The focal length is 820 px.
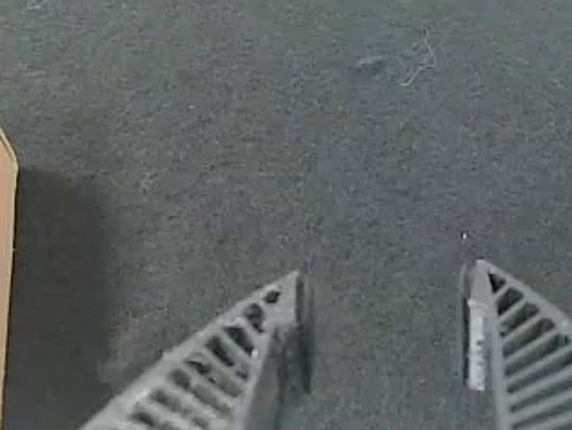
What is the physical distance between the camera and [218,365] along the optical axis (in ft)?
0.366

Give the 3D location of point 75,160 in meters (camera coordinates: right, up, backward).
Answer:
(-0.070, 0.019, -0.287)

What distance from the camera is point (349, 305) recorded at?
24.1 cm

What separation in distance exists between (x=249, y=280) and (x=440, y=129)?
0.267 ft

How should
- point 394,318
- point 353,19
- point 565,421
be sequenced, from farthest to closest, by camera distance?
point 353,19 → point 394,318 → point 565,421

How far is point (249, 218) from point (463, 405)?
8.9cm

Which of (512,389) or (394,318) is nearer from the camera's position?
(512,389)

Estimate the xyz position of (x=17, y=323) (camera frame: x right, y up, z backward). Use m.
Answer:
(-0.078, -0.031, -0.255)

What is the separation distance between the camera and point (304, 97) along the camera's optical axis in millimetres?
289

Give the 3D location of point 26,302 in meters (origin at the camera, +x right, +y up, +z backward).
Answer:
(-0.077, -0.026, -0.259)

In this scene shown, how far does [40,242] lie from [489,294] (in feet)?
0.597

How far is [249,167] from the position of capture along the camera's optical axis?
275 mm

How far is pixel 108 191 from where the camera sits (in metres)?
0.278

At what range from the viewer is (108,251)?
265 millimetres

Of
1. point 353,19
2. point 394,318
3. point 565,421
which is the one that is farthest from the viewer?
point 353,19

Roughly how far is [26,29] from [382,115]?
0.146m

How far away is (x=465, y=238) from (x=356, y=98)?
0.223 ft

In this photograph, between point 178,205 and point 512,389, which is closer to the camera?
point 512,389

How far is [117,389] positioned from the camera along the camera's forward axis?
0.781ft

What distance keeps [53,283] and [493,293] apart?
170mm

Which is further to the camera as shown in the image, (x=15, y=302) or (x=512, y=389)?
(x=15, y=302)

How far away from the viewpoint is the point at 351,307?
0.241 meters

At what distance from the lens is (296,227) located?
25.9cm
